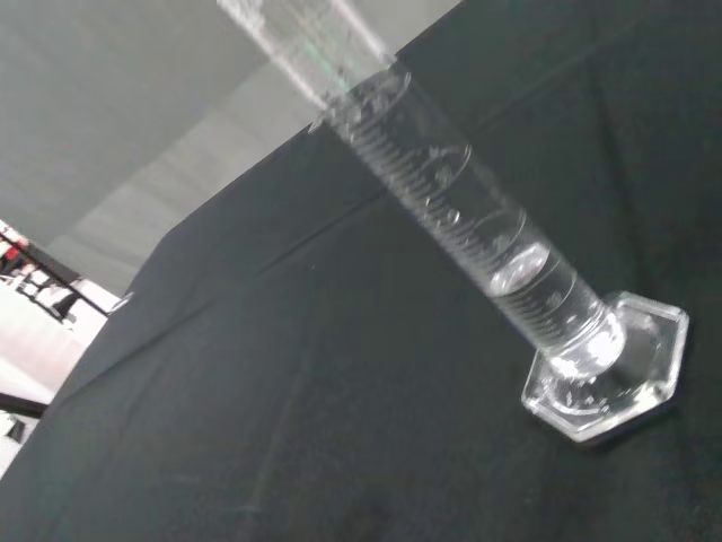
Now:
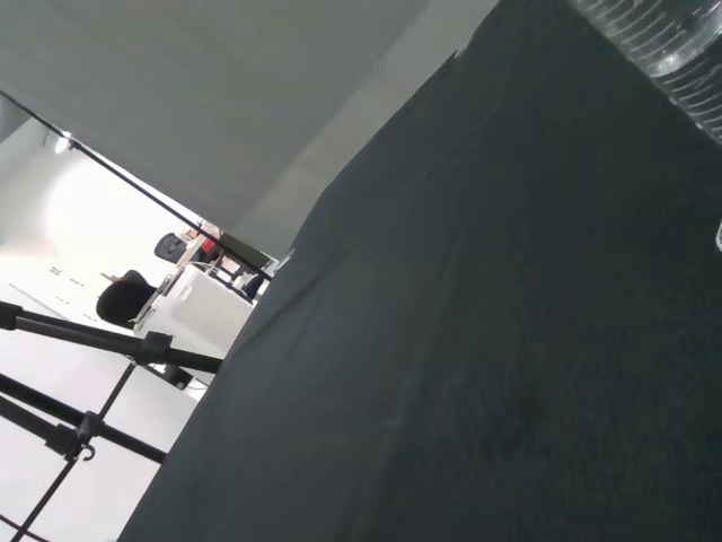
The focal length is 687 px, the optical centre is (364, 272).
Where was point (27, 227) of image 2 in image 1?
out of view
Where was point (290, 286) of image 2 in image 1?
[129, 334]
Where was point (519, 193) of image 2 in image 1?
[370, 301]
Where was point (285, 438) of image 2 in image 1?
[133, 508]
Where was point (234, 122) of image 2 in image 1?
[63, 134]
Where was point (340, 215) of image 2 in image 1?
[187, 267]
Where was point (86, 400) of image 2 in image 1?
out of view
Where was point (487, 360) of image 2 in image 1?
[341, 460]
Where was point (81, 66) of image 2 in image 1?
out of view
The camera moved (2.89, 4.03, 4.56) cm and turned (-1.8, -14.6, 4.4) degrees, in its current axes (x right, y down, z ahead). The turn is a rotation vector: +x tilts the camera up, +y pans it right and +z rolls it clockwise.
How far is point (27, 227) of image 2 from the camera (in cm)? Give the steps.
Same point in image 1: out of view, so can't triangulate
Depth by eye ≈ 670.2 cm
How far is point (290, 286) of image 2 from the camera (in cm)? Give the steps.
Same point in image 1: (129, 334)
Lens distortion: small
With the camera's turn undone = (129, 334) rotated by (1.8, 14.6, -4.4) degrees = (317, 320)
Parallax in y = 320 − 286 = 34 px
Pixels from centre = 320 − 272 = 48 px
Depth = (focal length × move down − pixels from centre × move ahead) / parallax = (687 × 4.03 − 48 × 4.56) / 34 = (2768.61 − 218.88) / 34 = 2549.73 / 34 = 75.0 cm
